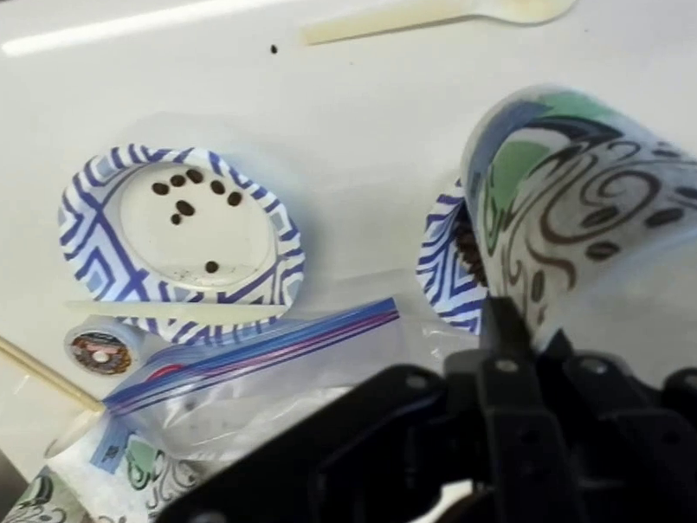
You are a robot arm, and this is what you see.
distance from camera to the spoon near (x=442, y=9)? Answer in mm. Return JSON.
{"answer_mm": 339}
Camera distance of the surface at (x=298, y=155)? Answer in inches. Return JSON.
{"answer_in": 15.6}
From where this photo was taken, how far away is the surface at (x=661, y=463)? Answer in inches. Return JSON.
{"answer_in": 3.4}
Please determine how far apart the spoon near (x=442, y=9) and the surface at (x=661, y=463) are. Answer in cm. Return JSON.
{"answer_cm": 30.0}
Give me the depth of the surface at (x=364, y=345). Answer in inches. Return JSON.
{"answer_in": 17.2}
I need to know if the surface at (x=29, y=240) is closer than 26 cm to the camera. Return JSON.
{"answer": false}
